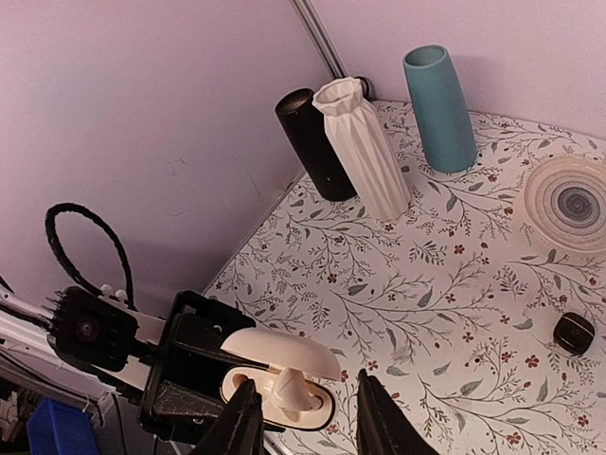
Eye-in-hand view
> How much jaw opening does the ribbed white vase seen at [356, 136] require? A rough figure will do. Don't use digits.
three inches
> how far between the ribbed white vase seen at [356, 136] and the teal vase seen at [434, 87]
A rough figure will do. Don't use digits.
six inches
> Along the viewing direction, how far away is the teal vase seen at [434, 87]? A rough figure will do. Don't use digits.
sixteen inches
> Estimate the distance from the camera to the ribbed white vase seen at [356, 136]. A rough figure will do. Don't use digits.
sixteen inches
